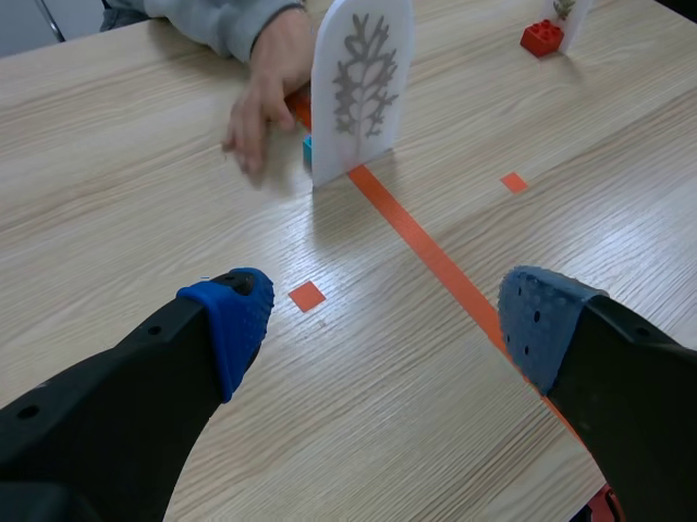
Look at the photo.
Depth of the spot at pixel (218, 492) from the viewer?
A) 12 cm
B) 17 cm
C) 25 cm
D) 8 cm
C)
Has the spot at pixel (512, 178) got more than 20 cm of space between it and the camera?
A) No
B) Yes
B)
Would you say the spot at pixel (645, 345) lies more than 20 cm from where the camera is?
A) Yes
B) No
B)
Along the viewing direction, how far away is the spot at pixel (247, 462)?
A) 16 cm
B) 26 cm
B)
